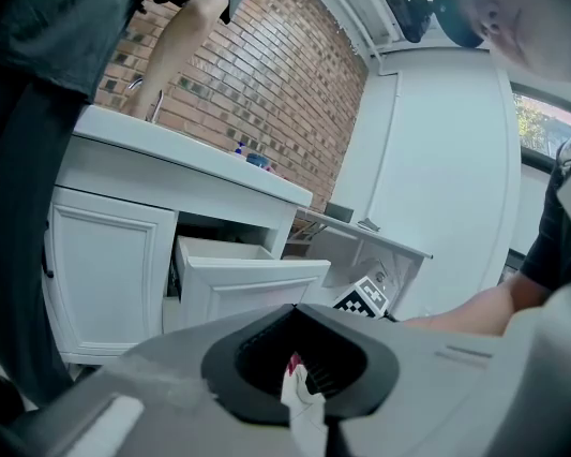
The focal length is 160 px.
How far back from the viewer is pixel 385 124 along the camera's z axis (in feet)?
3.655

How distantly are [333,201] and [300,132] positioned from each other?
26.11 inches

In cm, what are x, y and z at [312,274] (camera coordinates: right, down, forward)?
(5.5, 9.5, 32.8)

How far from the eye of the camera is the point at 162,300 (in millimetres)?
343

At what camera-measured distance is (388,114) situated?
109.1 centimetres

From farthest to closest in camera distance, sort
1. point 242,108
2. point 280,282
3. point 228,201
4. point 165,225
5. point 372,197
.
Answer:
point 372,197 > point 242,108 > point 228,201 > point 165,225 > point 280,282

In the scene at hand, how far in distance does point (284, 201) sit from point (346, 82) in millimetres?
1440

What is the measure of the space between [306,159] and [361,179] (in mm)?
509

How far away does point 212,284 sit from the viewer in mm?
186

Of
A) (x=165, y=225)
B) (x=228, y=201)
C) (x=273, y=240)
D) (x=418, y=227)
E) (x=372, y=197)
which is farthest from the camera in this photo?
(x=372, y=197)

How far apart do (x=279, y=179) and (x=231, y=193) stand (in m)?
0.125

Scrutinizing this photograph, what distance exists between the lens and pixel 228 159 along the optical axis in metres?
0.309

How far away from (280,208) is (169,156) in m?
0.320

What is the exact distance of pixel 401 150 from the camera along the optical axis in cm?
102.4

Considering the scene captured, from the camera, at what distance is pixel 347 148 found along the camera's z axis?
1343mm

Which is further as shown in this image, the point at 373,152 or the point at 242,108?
the point at 373,152

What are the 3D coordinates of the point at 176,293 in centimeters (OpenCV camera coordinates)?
(-29.2, 17.6, 37.3)

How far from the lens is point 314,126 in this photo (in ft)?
3.386

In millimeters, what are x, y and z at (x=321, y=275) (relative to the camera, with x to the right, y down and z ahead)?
(82, 106, 357)

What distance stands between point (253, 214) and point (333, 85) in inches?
52.19

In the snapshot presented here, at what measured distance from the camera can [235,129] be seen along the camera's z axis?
731 mm

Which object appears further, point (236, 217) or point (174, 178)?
point (236, 217)

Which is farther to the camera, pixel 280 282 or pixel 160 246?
pixel 160 246
